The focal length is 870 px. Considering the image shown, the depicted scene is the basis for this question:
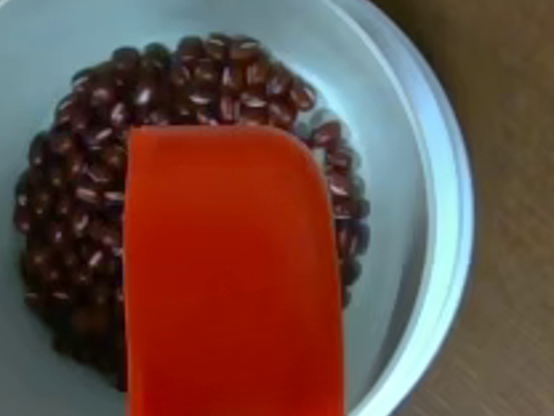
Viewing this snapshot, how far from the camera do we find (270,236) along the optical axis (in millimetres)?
102

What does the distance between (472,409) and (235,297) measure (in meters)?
0.18

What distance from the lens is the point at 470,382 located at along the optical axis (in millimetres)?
262

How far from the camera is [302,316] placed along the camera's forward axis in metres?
0.10

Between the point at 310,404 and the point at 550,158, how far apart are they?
0.589 feet

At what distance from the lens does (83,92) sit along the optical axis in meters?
0.23

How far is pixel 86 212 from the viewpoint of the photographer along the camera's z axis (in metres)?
0.22

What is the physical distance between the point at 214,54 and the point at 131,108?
0.083ft

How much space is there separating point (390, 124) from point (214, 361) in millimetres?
114

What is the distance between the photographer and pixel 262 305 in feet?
0.33

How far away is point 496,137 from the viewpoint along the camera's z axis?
10.24 inches

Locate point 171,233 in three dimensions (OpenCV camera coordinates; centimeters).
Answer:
(-1.2, 0.3, 10.0)

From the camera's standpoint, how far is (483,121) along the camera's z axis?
261mm

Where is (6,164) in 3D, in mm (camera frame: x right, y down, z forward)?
(-72, -12, 223)

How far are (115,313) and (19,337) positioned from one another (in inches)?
1.01

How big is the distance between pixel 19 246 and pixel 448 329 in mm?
120

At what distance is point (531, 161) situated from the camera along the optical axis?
259 mm

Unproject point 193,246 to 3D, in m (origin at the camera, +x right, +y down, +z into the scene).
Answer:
(-0.010, 0.004, 0.100)
